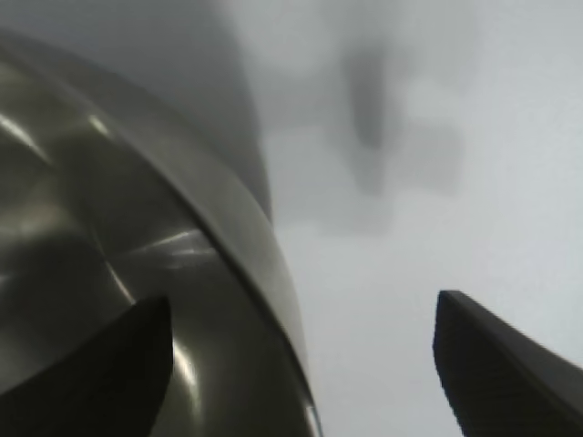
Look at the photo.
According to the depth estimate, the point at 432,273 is 19.0 cm from the camera.
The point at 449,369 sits 11.2 cm from the camera.
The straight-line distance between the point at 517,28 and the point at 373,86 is 5.0 cm.
